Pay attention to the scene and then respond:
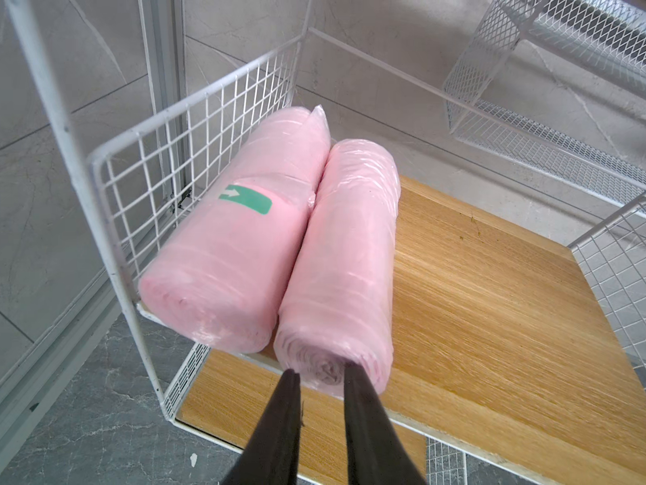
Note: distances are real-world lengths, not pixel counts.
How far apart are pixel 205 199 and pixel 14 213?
0.283m

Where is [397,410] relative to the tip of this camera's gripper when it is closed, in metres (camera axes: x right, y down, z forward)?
(0.033, 0.024, 0.029)

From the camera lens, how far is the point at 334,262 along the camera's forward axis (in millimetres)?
102

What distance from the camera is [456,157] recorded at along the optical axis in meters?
0.405

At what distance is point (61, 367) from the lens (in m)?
0.299

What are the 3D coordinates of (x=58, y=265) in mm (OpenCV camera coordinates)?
(-316, 25, 324)

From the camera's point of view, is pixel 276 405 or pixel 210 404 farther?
pixel 210 404

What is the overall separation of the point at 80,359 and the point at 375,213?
365 mm

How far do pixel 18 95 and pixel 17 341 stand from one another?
245 millimetres

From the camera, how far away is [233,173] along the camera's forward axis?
4.80 inches

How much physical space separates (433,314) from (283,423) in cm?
11.9

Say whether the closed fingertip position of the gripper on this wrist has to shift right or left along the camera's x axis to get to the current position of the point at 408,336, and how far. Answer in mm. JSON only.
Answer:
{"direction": "right", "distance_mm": 47}

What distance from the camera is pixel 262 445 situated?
65 mm

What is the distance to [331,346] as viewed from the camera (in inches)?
3.42

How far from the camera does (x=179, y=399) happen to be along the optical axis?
0.983 feet

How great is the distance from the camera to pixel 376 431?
0.221 feet

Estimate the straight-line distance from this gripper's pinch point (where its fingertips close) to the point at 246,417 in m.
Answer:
0.265

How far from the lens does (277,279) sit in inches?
4.18

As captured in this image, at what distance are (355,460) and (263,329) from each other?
0.049m

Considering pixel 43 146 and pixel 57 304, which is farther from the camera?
pixel 57 304

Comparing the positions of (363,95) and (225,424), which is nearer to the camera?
(225,424)

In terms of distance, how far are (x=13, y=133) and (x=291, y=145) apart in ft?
0.872

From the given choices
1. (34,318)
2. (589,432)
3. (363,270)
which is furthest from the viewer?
(34,318)

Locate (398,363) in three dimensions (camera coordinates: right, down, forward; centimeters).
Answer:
(3.8, 5.7, 13.9)

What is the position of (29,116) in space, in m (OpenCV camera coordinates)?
(-0.261, -0.105, 0.236)

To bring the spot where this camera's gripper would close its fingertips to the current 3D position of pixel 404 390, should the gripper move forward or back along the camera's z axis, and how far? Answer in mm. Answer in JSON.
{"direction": "forward", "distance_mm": 35}

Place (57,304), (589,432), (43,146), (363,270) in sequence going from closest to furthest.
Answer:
(363,270)
(589,432)
(43,146)
(57,304)
